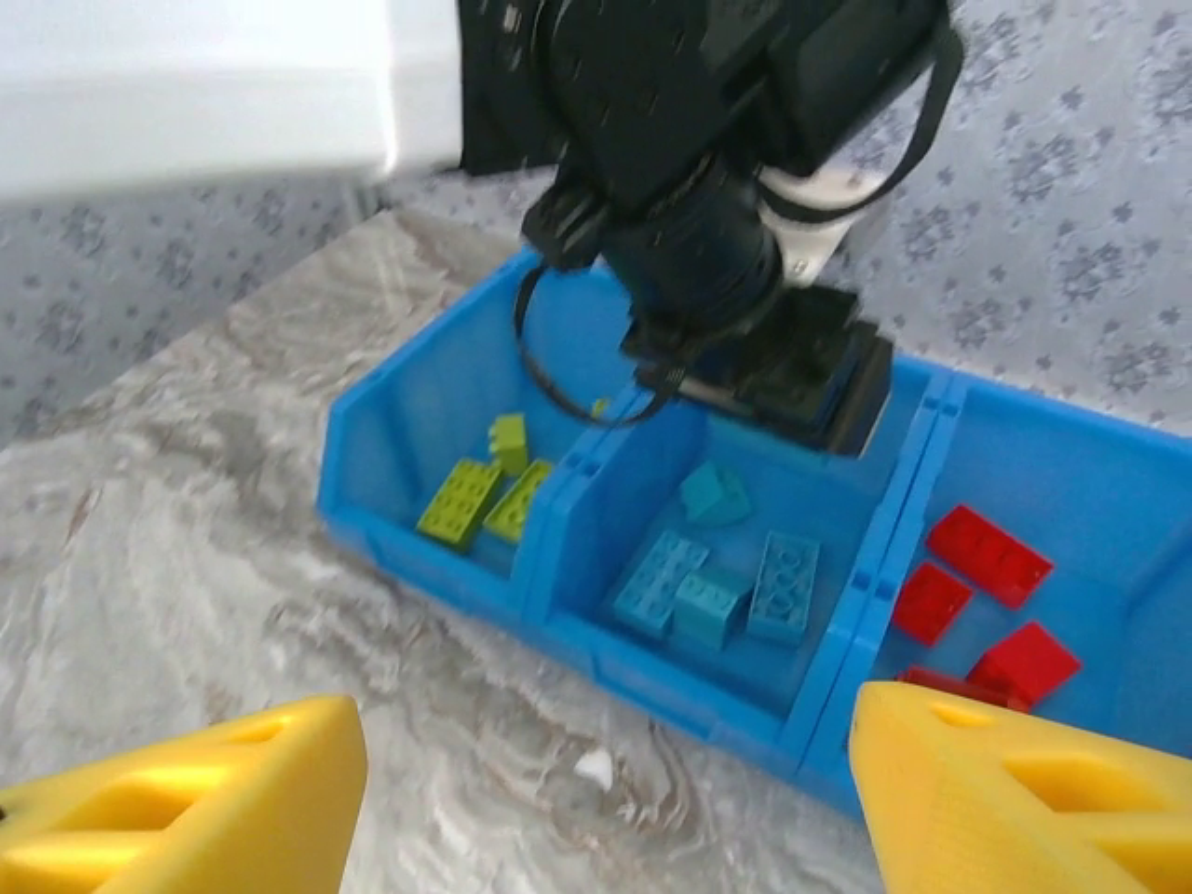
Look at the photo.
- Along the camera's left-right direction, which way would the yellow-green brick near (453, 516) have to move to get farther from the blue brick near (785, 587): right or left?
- left
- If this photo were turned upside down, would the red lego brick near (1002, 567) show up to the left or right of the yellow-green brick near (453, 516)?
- left
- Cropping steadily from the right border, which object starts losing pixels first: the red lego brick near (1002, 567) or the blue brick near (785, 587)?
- the red lego brick
